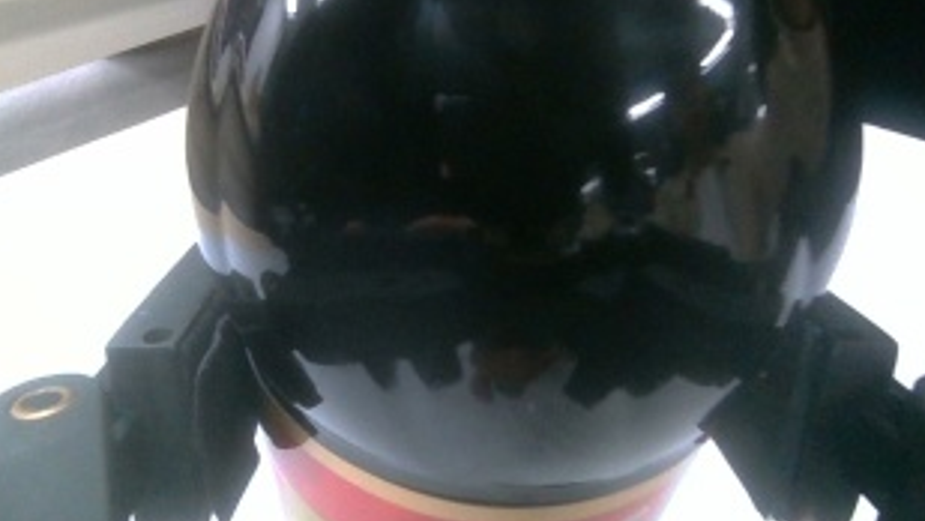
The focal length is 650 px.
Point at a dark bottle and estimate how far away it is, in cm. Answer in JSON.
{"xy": [525, 148], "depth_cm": 4.7}
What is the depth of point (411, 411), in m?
0.061
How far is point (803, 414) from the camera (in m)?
0.072
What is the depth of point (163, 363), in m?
0.069
